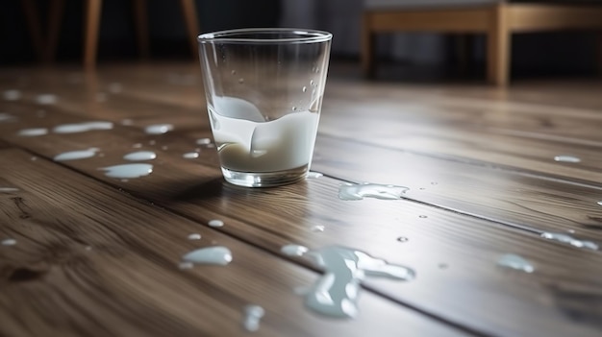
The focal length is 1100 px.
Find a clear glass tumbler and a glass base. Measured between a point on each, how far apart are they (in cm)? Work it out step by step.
Clear glass tumbler: pixel (263, 101), depth ≈ 70.3 cm
Glass base: pixel (264, 177), depth ≈ 71.0 cm
Offset in the image plane ≈ 4.9 cm
Depth offset = 71.0 - 70.3 = 0.7 cm
Straight-line distance = sqrt(offset in the image plane^2 + depth offset^2) = sqrt(4.9^2 + 0.7^2) = 4.9 cm
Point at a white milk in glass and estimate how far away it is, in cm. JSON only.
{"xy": [261, 136], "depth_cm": 69.4}
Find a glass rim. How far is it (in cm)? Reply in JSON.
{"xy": [267, 40], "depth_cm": 68.3}
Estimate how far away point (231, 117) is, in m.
0.700
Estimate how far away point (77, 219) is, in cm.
65.8
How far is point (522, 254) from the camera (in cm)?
58.8
